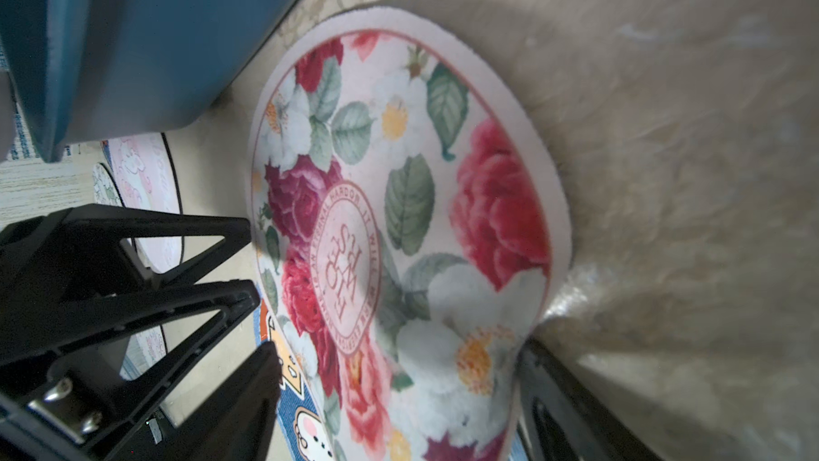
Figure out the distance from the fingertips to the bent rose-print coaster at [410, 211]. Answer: 4.5 cm
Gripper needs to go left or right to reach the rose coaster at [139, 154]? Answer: left
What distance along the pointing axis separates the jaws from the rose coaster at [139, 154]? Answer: 18.2 cm
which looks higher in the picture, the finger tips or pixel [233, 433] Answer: the finger tips
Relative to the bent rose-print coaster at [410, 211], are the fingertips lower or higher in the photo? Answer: lower
